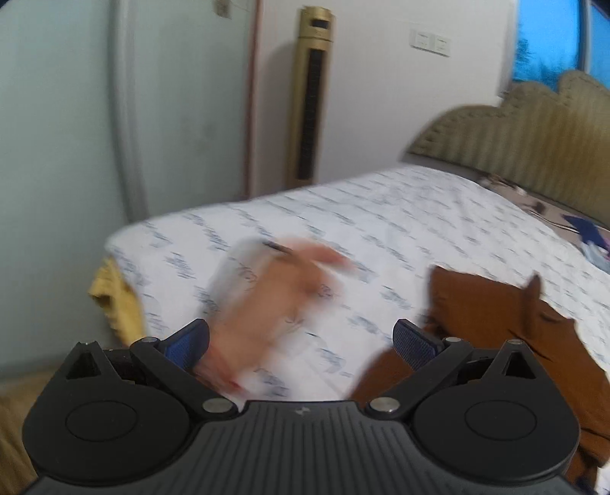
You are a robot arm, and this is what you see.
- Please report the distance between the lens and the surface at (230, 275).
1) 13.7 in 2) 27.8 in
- 1) 13.7 in
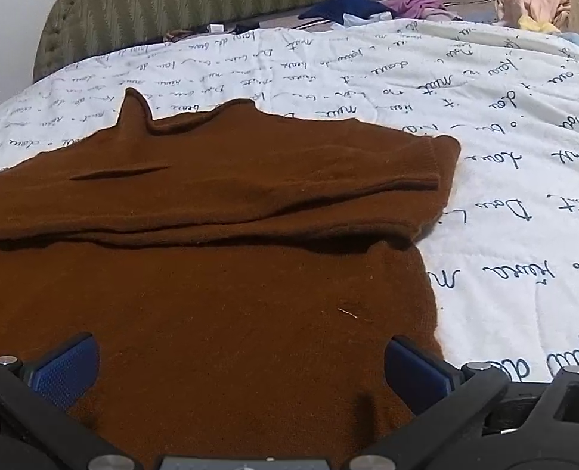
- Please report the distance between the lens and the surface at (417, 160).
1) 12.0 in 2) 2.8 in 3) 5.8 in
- 1) 12.0 in
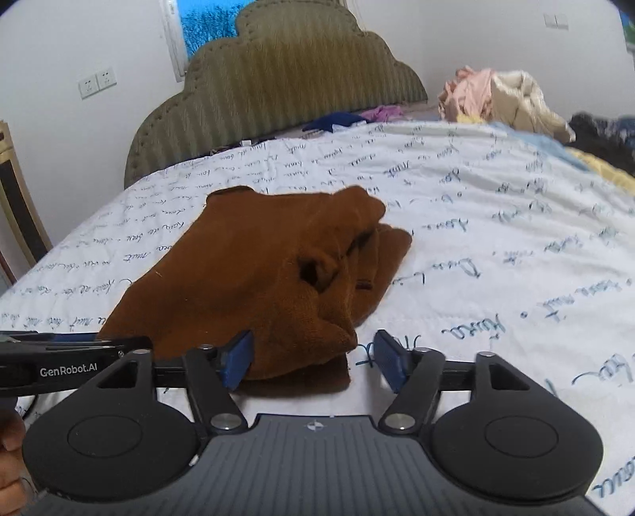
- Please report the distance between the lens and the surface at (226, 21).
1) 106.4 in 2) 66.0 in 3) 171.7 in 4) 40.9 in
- 4) 40.9 in
